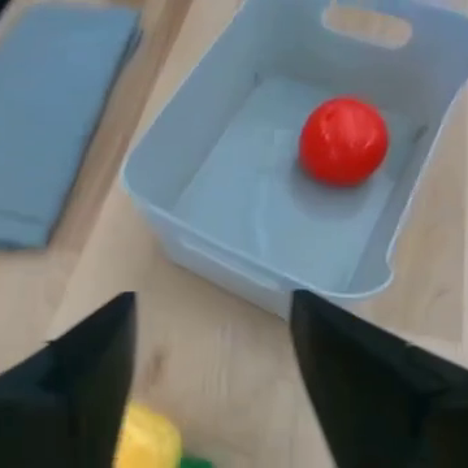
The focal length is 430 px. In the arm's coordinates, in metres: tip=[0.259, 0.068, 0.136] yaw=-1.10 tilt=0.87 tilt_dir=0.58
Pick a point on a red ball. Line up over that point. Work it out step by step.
Red ball: pixel (345, 135)
Going straight down, the gripper lands at: (226, 393)
Error right in the image ~ 0.077 m
Error up in the image ~ 0.135 m
Image right, in the arm's axes = (cos(yaw), sin(yaw)) = (cos(-1.10), sin(-1.10)) = (0.454, -0.891)
Image up, in the arm's axes = (-sin(yaw), cos(yaw)) = (0.891, 0.454)
Move = error right * image right + error up * image up = 0.077 * (0.454, -0.891) + 0.135 * (0.891, 0.454) = (0.155, -0.007) m
Goal = tip + move = (0.259, 0.068) + (0.155, -0.007) = (0.414, 0.061) m
Distance to move = sqrt(0.155**2 + (-0.007)**2) = 0.155 m
Lined up before moving (within 0.02 m)? 0.155 >= 0.02, so no
